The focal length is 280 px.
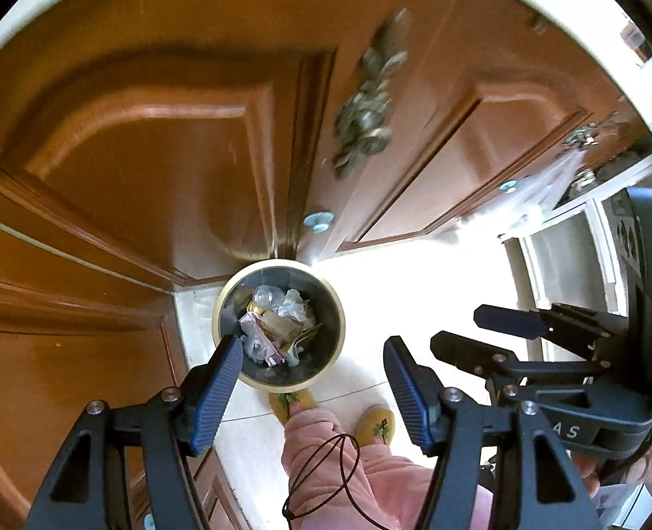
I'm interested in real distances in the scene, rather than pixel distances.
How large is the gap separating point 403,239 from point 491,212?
11.58 inches

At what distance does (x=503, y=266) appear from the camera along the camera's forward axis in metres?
0.850

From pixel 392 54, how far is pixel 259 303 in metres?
0.610

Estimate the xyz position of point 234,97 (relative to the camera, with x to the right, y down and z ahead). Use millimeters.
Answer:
(-45, -84, 116)

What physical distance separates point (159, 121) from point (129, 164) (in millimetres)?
46

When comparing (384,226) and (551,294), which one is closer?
(384,226)

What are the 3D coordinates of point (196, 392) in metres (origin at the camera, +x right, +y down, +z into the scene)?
(-0.041, 0.041, 0.075)

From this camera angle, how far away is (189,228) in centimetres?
27.5

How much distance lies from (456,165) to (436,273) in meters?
0.543

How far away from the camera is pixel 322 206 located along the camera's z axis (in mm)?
301

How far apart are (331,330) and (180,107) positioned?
51.1cm

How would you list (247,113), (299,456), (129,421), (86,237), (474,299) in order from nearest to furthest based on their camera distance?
(129,421) → (247,113) → (86,237) → (299,456) → (474,299)

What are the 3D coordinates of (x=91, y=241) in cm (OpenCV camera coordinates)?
(-25.0, -2.5, 21.9)

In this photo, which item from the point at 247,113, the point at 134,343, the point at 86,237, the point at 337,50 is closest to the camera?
the point at 337,50

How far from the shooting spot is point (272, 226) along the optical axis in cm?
34.6

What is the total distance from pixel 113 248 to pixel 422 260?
0.766 metres

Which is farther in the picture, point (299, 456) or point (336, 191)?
point (299, 456)

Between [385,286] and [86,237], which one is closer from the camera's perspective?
[86,237]

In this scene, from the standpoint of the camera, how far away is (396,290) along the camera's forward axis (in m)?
0.774

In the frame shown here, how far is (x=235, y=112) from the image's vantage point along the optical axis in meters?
0.128

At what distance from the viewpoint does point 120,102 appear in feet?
0.283

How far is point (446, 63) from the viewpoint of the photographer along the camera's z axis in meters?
0.122

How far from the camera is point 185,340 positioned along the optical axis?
665 mm
